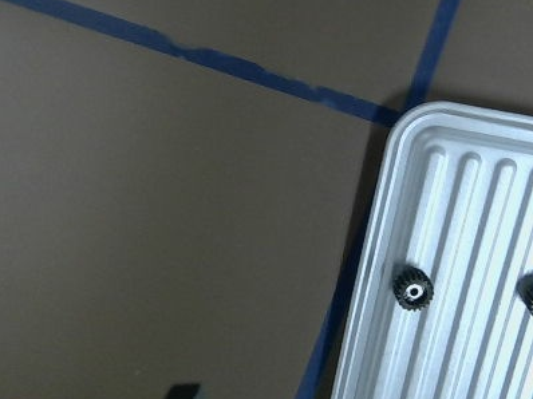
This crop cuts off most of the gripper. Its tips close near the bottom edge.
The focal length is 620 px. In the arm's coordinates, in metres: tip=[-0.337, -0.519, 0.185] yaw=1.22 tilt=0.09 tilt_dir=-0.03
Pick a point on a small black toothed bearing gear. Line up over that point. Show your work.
Small black toothed bearing gear: at (411, 285)
Where the gripper would land: (356, 208)
Gap right in the image ≈ 0.029 m
Gap up in the image ≈ -0.042 m
Image right, in the arm's axes = (cos(yaw), sin(yaw)) = (cos(1.22), sin(1.22)) = (0.344, 0.939)
Image up, in the arm's axes = (-sin(yaw), cos(yaw)) = (-0.939, 0.344)
Move = gap right × image right + gap up × image up = 0.029 × (0.344, 0.939) + (-0.042) × (-0.939, 0.344) = (0.049, 0.013) m
Target = tip + move = (-0.337, -0.519) + (0.049, 0.013) = (-0.288, -0.506) m
Length of the move = √(0.049² + 0.013²) = 0.051 m
Lined up before moving (within 0.02 m)? 0.051 ≥ 0.02, so no
